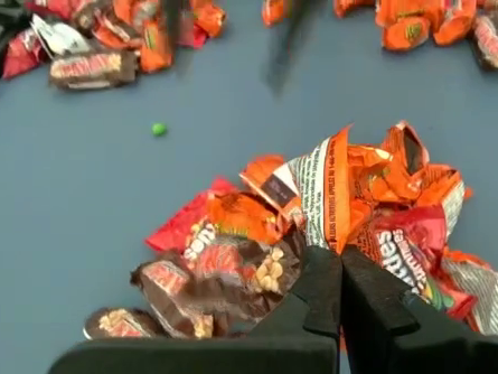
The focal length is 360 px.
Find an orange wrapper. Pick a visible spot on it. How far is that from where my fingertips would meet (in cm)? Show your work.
Where the fingertips would meet: at (337, 268), depth ≈ 11.0 cm
Orange wrapper: at (404, 35), depth ≈ 38.4 cm
Forward = object depth − fingertip depth = 38.4 − 11.0 = 27.4 cm
Right of the fingertips ≈ 9.7 cm
Down from the fingertips ≈ -20.0 cm
Total distance = √(forward² + right² + down²) = √(27.4² + 9.7² + (-20.0)²) = 35.3 cm
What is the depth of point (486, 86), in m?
0.357
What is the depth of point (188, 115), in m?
0.365
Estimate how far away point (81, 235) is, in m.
0.296
